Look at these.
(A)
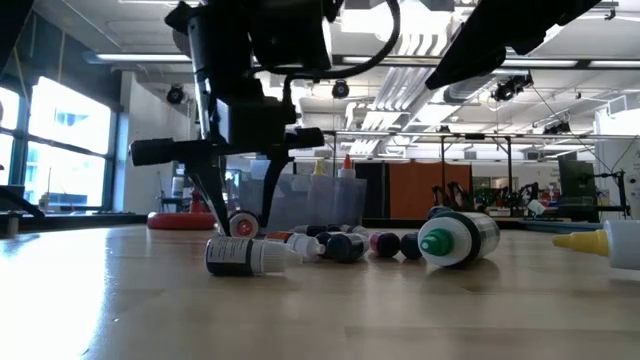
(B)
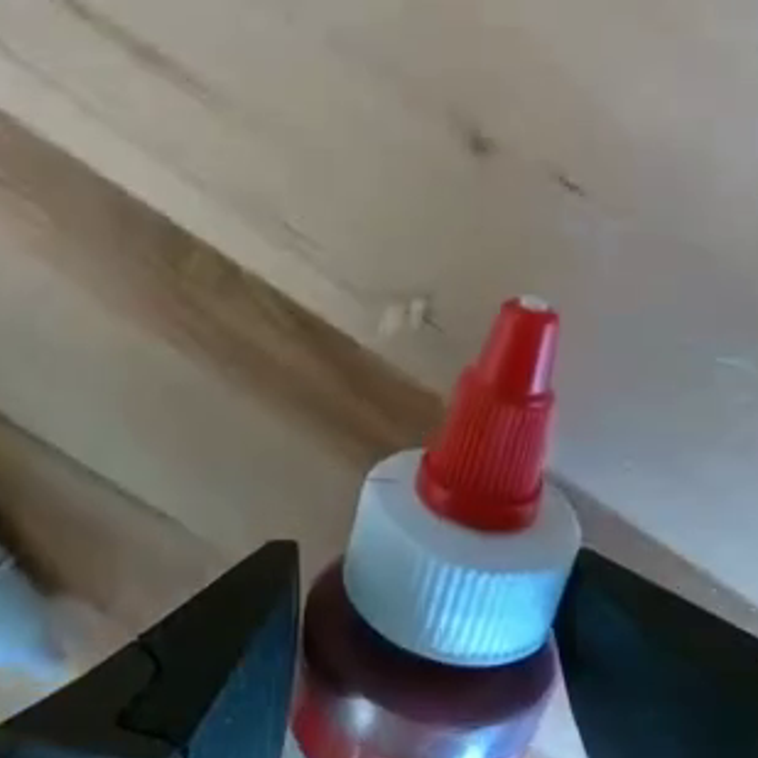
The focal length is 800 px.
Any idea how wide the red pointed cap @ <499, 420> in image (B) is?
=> 0.4 inches
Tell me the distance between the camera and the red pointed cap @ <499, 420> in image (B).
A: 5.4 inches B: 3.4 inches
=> B: 3.4 inches
